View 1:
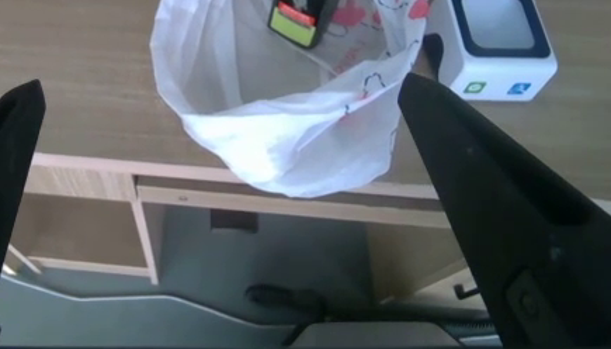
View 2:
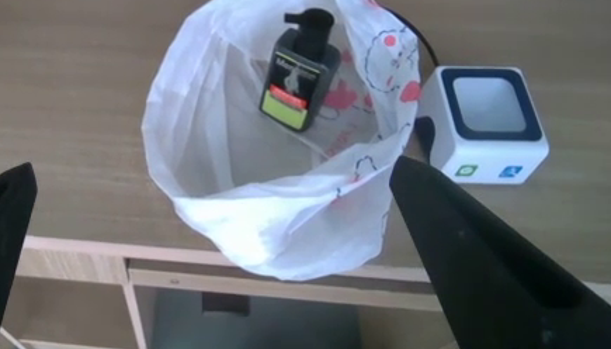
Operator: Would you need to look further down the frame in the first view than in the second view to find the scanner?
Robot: no
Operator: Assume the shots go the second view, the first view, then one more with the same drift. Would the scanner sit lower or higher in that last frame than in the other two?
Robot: higher
